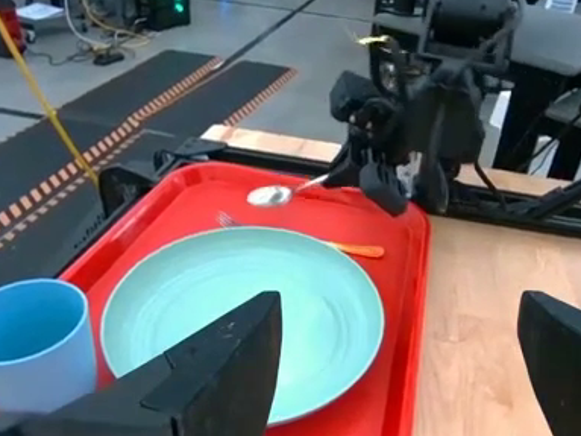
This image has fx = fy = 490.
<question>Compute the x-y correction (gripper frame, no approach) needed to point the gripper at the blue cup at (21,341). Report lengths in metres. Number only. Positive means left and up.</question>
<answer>(+0.252, -0.136)</answer>
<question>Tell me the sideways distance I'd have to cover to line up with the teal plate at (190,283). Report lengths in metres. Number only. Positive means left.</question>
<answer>+0.180</answer>
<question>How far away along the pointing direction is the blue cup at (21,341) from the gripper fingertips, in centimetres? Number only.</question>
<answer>20.5</answer>
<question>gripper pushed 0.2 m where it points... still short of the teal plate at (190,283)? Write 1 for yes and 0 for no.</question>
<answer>1</answer>
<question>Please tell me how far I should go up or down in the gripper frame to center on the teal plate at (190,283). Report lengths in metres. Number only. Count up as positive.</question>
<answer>-0.160</answer>
